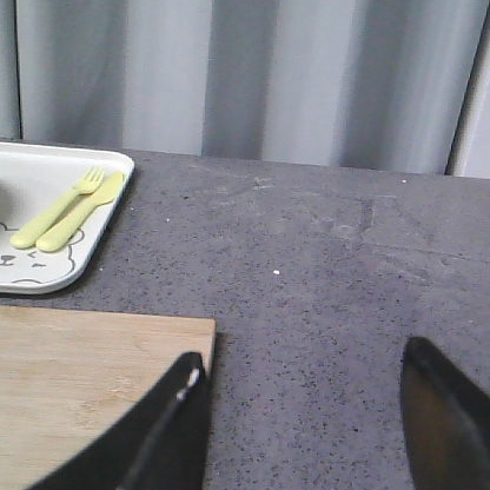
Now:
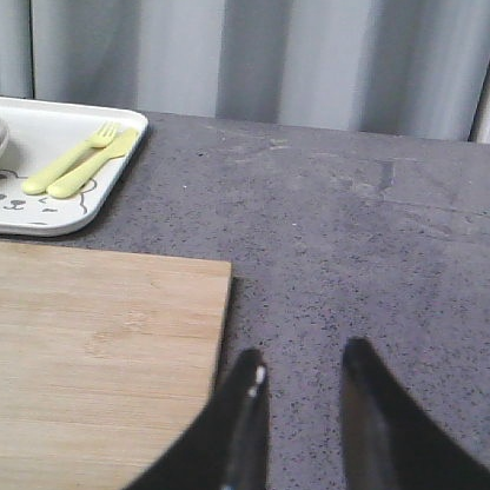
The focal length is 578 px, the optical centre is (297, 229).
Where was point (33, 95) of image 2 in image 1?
[20, 137]
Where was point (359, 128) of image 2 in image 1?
[341, 164]
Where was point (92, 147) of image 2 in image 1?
[80, 194]
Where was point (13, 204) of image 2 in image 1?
[3, 259]
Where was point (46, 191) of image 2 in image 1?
[35, 244]
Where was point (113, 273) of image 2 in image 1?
[101, 336]
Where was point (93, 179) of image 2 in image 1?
[81, 229]
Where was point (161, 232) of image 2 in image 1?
[148, 285]
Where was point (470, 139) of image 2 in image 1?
[447, 172]
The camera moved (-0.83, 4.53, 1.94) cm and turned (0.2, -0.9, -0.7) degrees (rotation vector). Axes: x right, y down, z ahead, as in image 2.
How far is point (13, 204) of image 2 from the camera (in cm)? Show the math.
In image 1: (3, 259)
Lens distortion: small
With the camera's turn undone = (3, 259) rotated by (-0.2, 0.9, 0.7) degrees = (14, 257)
Shift in y = 257 - 204 = 53 px
Pixels from centre = 257 - 229 = 28 px
Depth = (focal length · move down - pixels from centre · move ahead) / shift = (578 · 4.53 - 28 · 1.94) / 53 = (2618.34 - 54.32) / 53 = 2564.02 / 53 = 48.4 cm
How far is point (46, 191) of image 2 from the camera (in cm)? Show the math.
In image 1: (35, 244)
Lens distortion: small
With the camera's turn undone = (35, 244) rotated by (-0.2, 0.9, 0.7) degrees = (46, 243)
Shift in y = 243 - 191 = 52 px
Pixels from centre = 243 - 229 = 14 px
Depth = (focal length · move down - pixels from centre · move ahead) / shift = (578 · 4.53 - 14 · 1.94) / 52 = (2618.34 - 27.16) / 52 = 2591.18 / 52 = 49.8 cm
